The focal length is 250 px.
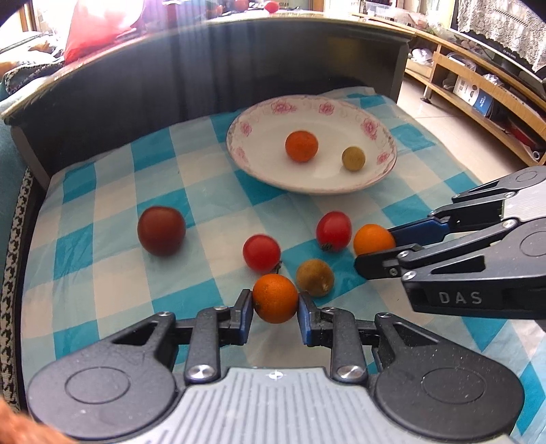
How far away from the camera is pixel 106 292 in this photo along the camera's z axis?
0.182m

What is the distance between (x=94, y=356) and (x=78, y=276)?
0.615 feet

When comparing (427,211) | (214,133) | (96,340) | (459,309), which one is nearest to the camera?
(459,309)

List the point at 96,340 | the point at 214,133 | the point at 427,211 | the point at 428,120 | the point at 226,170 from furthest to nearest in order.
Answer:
1. the point at 428,120
2. the point at 214,133
3. the point at 226,170
4. the point at 427,211
5. the point at 96,340

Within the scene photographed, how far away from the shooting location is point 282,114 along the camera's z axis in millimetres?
300

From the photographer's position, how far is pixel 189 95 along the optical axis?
27.9 centimetres

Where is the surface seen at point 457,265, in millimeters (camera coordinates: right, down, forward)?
(79, 12, 89)

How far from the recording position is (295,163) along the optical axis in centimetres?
26.2

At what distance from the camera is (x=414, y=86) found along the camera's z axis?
118.4 cm

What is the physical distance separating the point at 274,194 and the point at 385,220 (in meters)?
0.110

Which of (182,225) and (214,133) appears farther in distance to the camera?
(214,133)

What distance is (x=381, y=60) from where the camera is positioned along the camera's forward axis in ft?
1.094

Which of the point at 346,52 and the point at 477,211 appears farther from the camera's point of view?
the point at 346,52

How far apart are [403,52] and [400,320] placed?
0.470 metres

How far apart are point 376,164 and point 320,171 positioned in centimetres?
6.1

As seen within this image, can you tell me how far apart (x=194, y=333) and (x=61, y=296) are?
19.9 centimetres

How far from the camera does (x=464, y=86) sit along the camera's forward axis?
0.827m

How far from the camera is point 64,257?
19.7cm

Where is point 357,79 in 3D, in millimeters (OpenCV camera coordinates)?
(140, -268, 356)

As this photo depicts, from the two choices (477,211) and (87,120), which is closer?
(477,211)

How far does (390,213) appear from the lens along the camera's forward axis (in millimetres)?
229

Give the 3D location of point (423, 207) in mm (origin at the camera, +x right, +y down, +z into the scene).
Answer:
(155, -31, 233)

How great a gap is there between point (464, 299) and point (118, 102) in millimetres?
370
